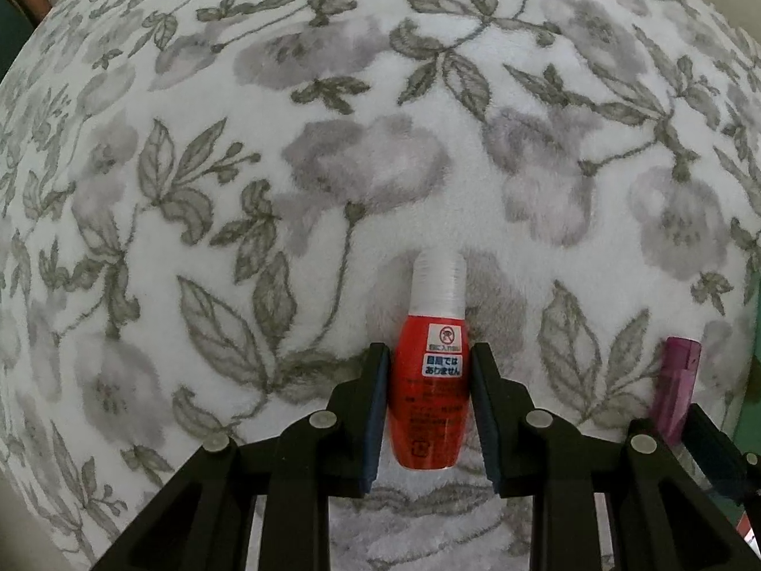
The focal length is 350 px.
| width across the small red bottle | 1.0 inches |
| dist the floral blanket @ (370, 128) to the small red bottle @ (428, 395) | 4.2 inches |
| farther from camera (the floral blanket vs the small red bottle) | The floral blanket |
